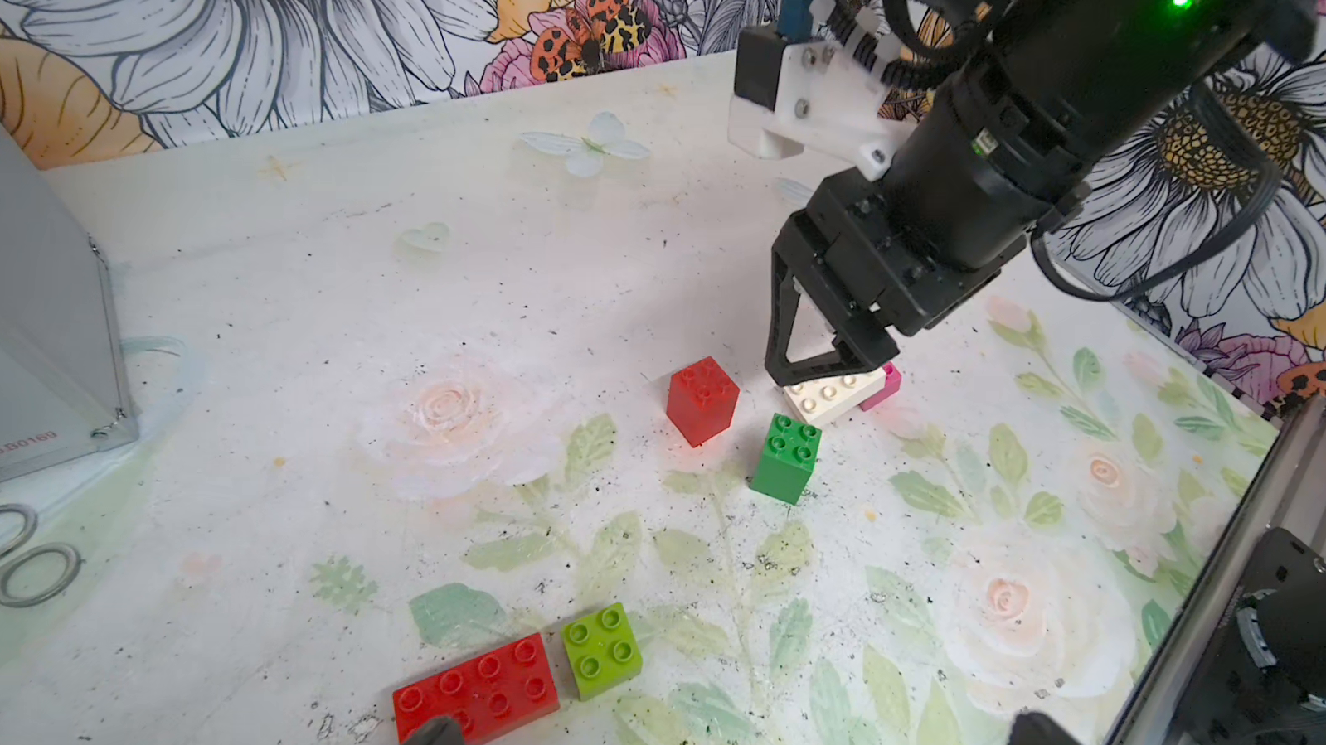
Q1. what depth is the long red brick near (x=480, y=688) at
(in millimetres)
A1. 247 millimetres

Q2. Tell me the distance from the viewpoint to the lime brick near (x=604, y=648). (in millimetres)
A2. 264 millimetres

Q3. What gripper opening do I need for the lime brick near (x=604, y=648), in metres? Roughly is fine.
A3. 0.03 metres

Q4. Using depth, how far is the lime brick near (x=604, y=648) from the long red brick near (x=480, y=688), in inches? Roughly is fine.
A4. 2 inches

